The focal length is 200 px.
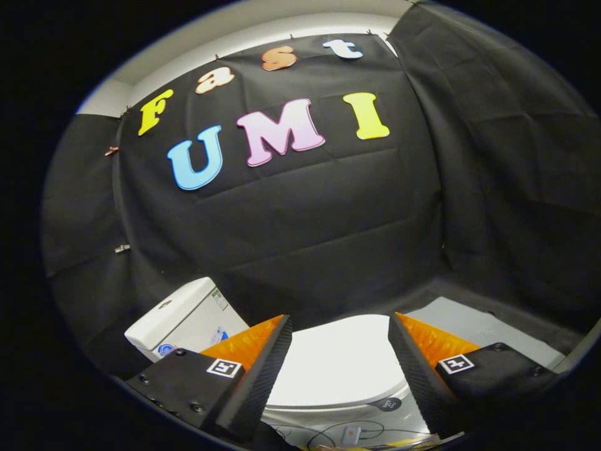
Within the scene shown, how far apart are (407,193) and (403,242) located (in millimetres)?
261

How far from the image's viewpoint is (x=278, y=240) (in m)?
0.887

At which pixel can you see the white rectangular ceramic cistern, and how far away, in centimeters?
[184, 316], 36.4 centimeters

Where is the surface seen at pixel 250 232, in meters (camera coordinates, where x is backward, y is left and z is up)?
(-0.888, 0.224, -0.031)

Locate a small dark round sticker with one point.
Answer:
(389, 404)

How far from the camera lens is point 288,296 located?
0.937 m

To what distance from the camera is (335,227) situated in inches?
33.98

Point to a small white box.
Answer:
[351, 432]

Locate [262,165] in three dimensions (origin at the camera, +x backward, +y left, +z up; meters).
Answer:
(-0.845, 0.171, 0.293)

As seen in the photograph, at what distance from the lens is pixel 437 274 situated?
0.904m

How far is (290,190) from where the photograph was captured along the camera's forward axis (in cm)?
84.8

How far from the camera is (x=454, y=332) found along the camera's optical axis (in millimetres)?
572

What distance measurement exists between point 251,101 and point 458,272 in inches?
58.30

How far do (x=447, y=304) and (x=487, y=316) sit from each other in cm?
24.3

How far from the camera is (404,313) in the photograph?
2.889ft

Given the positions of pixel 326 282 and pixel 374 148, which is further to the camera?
pixel 326 282

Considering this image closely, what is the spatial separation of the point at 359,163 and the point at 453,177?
17.88 inches

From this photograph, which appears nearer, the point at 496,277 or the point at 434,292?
the point at 496,277

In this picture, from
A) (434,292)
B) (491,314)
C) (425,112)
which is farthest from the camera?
(434,292)

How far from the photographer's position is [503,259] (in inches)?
21.01
